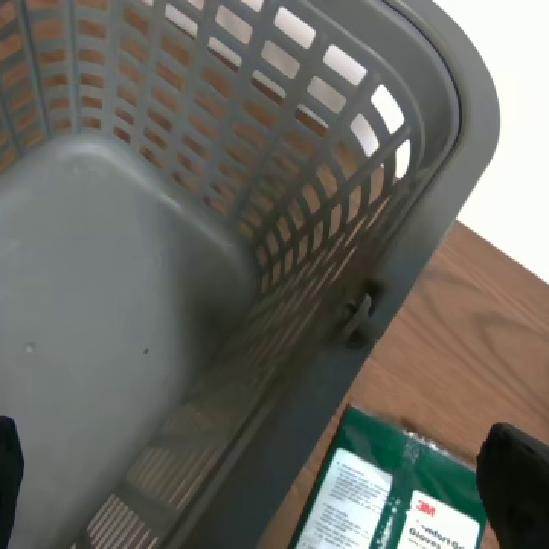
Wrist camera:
Give the distance from the end effector fingertips to the grey plastic lattice basket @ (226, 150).
Answer:
320 mm
